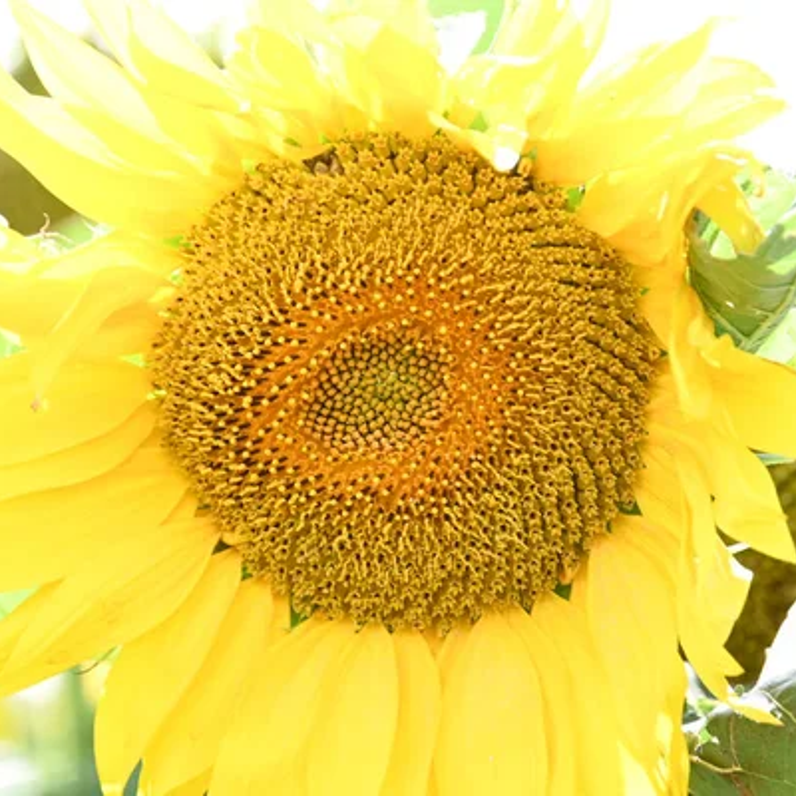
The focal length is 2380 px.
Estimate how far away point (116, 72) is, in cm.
64.4
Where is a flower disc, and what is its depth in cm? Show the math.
Pixel: (404, 383)
Endpoints: (209, 215), (592, 534)
Size in the image = sqrt((592 - 209)^2 + (534 - 215)^2) = 498 px
Actual size: about 14.1 cm
Distance = focal length * actual size / size in the image = 2380 * 14.1 / 498 = 67.4 cm
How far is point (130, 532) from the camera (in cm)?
70.2
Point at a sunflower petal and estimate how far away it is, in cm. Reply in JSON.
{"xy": [46, 532], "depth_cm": 69.0}
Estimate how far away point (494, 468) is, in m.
0.673
